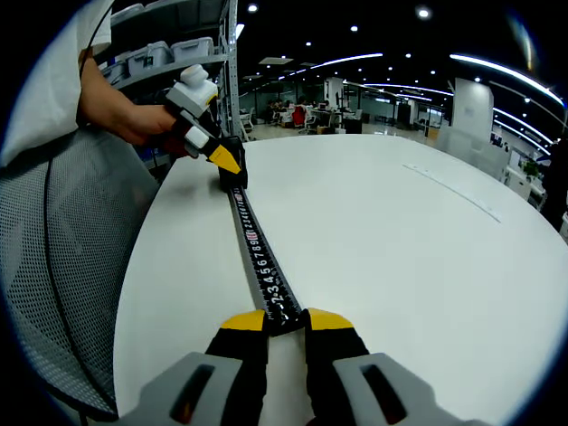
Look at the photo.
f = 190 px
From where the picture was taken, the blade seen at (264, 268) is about 15.6 centimeters away.
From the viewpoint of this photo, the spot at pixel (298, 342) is 10.6 centimeters away.
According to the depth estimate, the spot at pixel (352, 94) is 522.8 centimeters from the camera.
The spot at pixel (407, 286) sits 13.5 centimeters from the camera.
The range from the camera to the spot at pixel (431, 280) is 13.4 centimeters.
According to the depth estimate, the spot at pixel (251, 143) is 64.9 centimeters from the camera.
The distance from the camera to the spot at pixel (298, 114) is 491.1 centimeters.
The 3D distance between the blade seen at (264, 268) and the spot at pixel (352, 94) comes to 687.5 centimeters.
